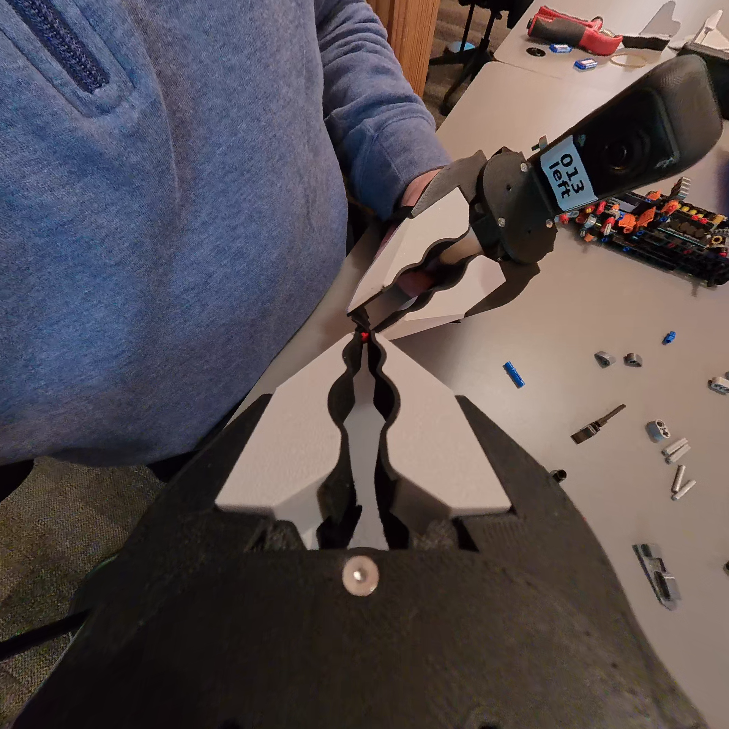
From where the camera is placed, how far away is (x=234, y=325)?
0.213 metres

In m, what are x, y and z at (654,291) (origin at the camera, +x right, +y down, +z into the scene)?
(0.303, -0.077, 0.319)

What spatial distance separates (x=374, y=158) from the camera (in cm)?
27.9

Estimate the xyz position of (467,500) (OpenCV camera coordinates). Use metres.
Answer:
(0.022, 0.029, 0.065)

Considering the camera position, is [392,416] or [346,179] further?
[346,179]

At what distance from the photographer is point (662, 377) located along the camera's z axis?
27.6 centimetres

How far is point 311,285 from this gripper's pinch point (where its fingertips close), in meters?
0.137

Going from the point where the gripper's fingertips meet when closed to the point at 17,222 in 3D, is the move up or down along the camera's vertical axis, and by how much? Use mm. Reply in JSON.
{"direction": "up", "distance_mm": 36}

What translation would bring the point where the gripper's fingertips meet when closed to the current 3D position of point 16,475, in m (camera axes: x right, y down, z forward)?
(-0.259, 0.097, 0.074)

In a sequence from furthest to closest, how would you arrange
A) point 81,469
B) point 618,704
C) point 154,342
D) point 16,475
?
point 81,469
point 16,475
point 154,342
point 618,704

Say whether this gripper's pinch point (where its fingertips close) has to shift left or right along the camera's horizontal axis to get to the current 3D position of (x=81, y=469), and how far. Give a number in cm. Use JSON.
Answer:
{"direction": "left", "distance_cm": 83.3}

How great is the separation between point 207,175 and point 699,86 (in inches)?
8.81

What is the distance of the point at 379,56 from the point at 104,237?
0.298m

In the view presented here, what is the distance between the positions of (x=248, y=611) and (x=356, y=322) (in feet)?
0.448

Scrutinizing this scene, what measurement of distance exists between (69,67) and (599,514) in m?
0.366

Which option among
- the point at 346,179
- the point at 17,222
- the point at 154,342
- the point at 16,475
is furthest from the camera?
the point at 346,179

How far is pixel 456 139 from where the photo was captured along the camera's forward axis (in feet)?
1.381

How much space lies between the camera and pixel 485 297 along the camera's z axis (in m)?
0.194

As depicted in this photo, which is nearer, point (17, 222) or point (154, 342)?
point (17, 222)

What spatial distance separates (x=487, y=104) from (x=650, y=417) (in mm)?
486

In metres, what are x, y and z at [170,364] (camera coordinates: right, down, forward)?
(-0.121, 0.000, 0.191)

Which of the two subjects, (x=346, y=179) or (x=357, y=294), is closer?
(x=357, y=294)

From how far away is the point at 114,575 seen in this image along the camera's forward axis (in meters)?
0.053

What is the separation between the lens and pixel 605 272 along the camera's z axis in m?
0.328

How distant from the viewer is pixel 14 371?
0.133m

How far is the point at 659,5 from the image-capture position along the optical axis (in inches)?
26.72

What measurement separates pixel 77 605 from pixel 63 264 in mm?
1067
